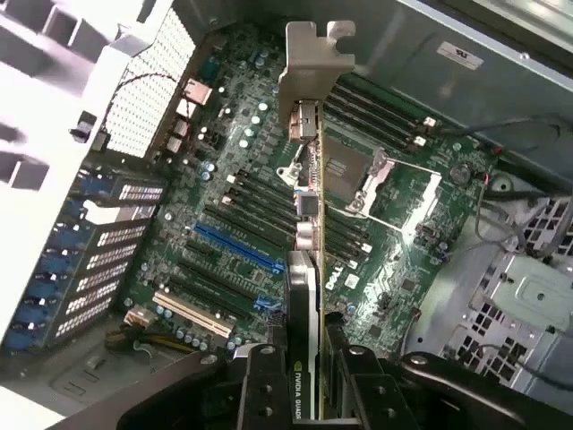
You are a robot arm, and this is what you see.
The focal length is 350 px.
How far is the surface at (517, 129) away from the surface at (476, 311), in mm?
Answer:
190mm.
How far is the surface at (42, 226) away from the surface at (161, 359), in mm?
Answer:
179mm.
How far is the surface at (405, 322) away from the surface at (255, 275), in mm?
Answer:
163mm.
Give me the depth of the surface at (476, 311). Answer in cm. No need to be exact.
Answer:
37cm.
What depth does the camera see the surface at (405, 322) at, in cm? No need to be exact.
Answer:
37cm.
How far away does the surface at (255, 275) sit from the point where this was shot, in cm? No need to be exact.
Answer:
36cm.
